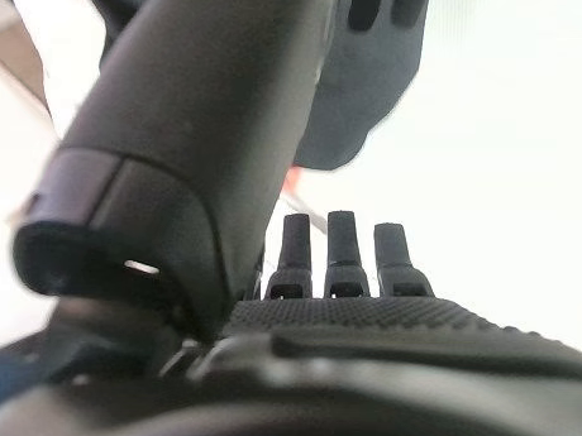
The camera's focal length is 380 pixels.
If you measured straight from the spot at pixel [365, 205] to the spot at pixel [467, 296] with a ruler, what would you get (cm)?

I'd say 14.1 centimeters.

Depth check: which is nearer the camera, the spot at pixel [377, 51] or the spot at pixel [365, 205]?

The spot at pixel [377, 51] is nearer the lens.

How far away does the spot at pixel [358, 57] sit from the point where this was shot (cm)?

26.5 centimeters from the camera.

